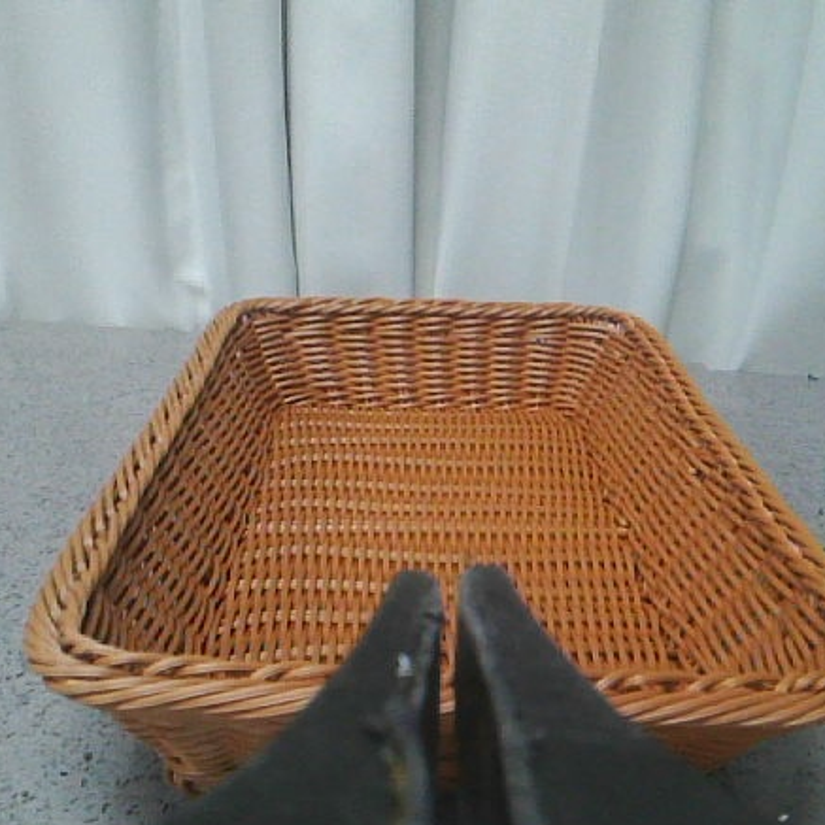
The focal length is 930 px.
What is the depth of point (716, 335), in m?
0.675
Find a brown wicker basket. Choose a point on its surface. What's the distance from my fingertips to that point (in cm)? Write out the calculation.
Where the fingertips would meet: pixel (443, 679), depth ≈ 11.6 cm
Brown wicker basket: pixel (184, 435), depth ≈ 38.2 cm
Forward = object depth − fingertip depth = 38.2 − 11.6 = 26.6 cm
Right of the fingertips ≈ -10.7 cm
Down from the fingertips ≈ -2.5 cm
Total distance = √(forward² + right² + down²) = √(26.6² + (-10.7)² + (-2.5)²) = 28.8 cm
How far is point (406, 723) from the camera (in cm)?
7.4
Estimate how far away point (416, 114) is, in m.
0.609
